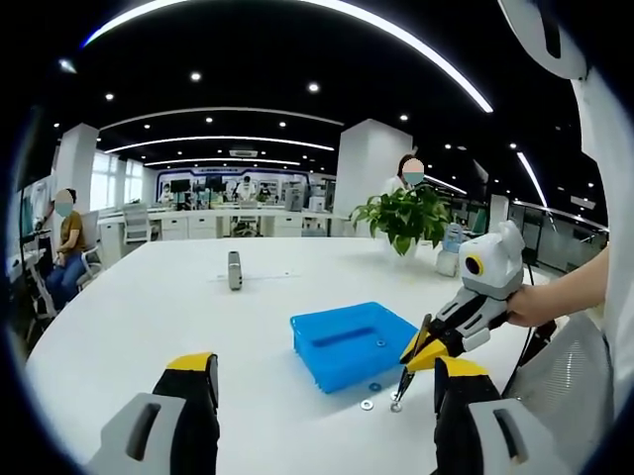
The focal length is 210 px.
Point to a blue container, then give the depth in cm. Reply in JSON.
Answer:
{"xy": [352, 341], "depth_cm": 32.7}

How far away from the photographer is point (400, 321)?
0.314 meters

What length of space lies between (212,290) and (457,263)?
2.685ft

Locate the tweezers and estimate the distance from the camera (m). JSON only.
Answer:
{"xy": [408, 380], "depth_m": 0.194}

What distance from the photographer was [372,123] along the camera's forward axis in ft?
8.750

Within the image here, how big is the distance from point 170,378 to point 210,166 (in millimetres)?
6043

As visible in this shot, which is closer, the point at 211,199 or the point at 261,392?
the point at 261,392

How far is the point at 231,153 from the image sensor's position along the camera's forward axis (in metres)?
4.641

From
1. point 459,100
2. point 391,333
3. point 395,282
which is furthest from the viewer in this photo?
point 459,100

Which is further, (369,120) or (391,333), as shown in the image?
(369,120)

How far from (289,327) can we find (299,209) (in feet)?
10.432

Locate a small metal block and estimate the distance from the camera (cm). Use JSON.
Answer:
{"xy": [235, 270], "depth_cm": 45.4}

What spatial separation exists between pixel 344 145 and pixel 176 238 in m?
3.074

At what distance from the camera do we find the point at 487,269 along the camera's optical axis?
17.4 centimetres

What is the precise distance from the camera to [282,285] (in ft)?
1.754

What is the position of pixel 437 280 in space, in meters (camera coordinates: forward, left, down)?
(0.673, -0.387, 0.087)

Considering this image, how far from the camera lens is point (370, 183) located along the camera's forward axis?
2.882 m

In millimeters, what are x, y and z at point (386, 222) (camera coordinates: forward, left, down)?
(750, -215, -126)

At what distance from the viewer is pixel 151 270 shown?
48.6 centimetres

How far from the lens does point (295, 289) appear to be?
0.517 metres
